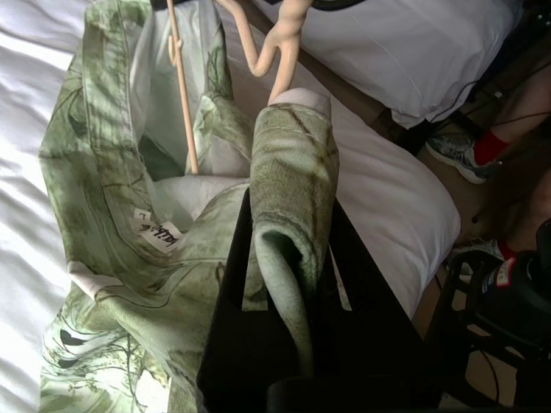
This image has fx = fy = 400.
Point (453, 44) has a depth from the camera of 951 mm.
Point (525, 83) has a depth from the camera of 1255 mm.
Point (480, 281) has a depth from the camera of 527 mm.
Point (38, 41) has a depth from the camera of 492 mm.
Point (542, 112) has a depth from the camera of 1278 mm.
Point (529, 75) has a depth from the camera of 1196 mm.
